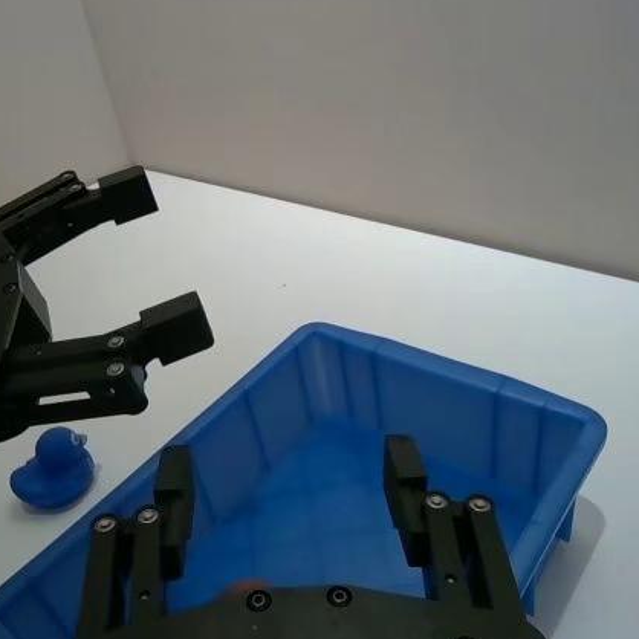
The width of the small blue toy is 0.054m.
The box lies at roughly 0.318m from the camera.
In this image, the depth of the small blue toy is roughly 0.378m.
